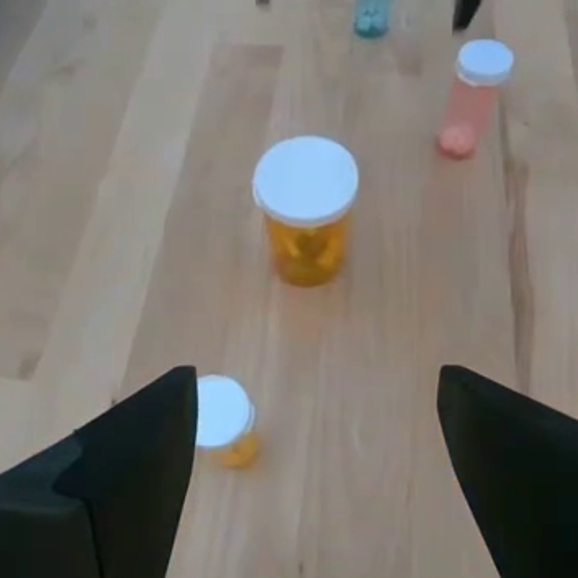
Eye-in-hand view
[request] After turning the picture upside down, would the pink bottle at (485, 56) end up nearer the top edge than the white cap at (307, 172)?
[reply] no
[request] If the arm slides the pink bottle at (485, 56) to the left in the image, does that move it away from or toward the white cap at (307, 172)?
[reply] toward
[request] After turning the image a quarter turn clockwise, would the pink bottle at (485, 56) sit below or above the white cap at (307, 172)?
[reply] below
